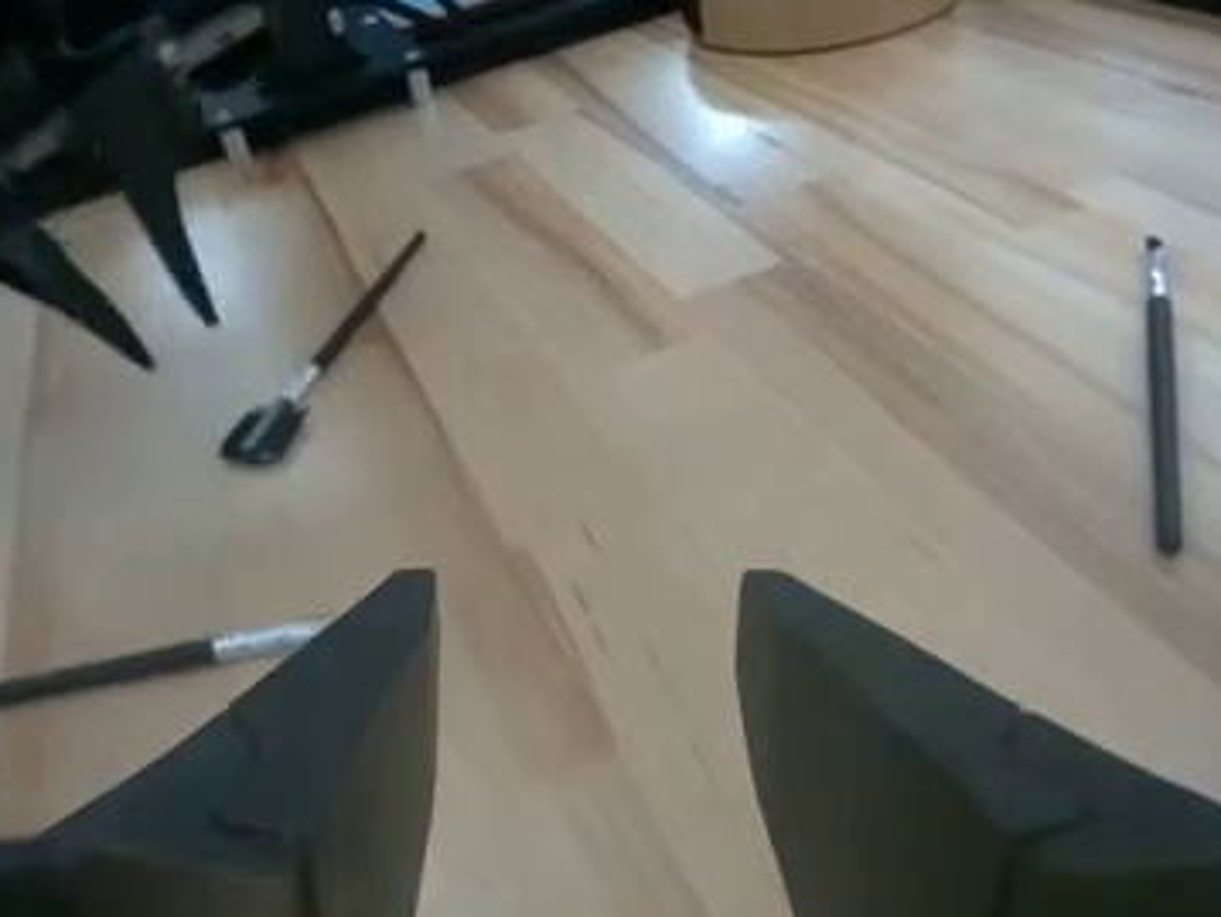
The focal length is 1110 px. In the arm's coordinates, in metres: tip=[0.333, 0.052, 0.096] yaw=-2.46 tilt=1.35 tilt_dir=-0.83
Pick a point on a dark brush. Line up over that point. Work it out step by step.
Dark brush: pixel (339, 349)
Spot straight below the gripper: below the image
Gap right in the image: about -0.095 m
Gap up in the image: about 0.274 m
Image right, in the arm's axes = (cos(yaw), sin(yaw)) = (cos(-2.46), sin(-2.46)) = (-0.777, -0.630)
Image up, in the arm's axes = (-sin(yaw), cos(yaw)) = (0.630, -0.777)
Move = gap right * image right + gap up * image up = -0.095 * (-0.777, -0.630) + 0.274 * (0.630, -0.777) = (0.246, -0.153) m
Target = tip + move = (0.333, 0.052) + (0.246, -0.153) = (0.579, -0.101) m
Length of the move = sqrt(0.246^2 + (-0.153)^2) = 0.290 m
Lined up to begin with (within 0.02 m)? 0.290 >= 0.02, so no
